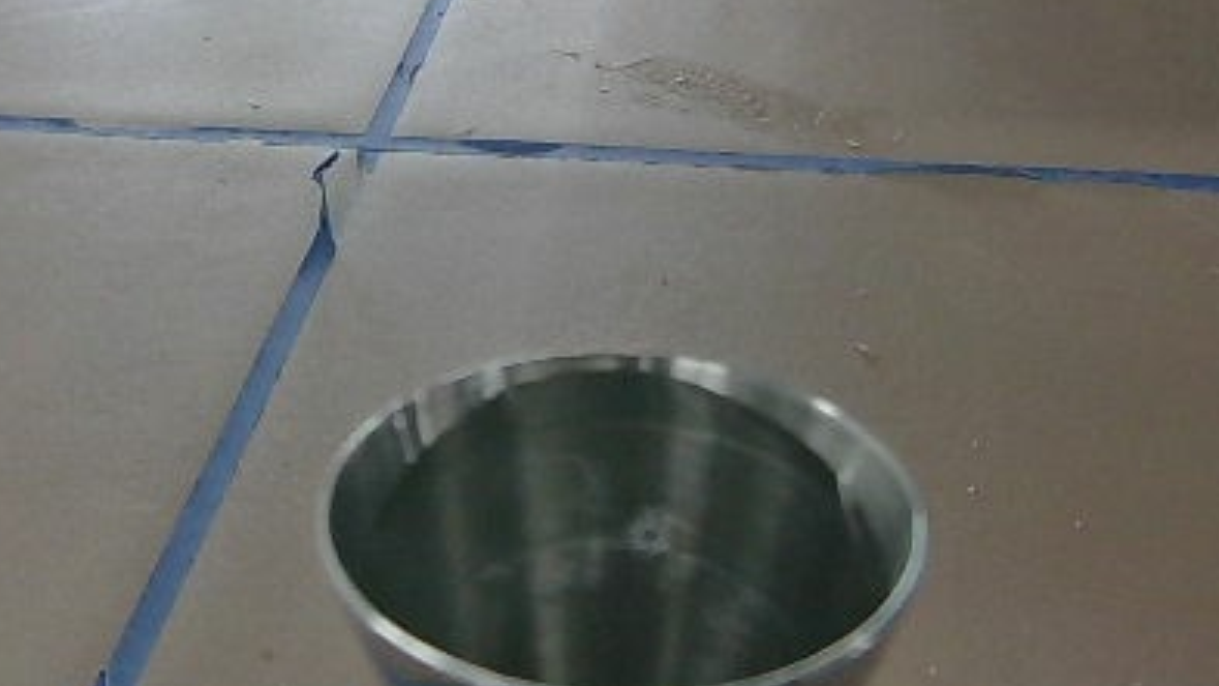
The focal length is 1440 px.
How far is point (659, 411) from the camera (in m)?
0.167
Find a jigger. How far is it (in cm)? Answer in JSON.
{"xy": [625, 575], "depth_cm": 17.2}
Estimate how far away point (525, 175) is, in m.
0.556
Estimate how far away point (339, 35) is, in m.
0.659
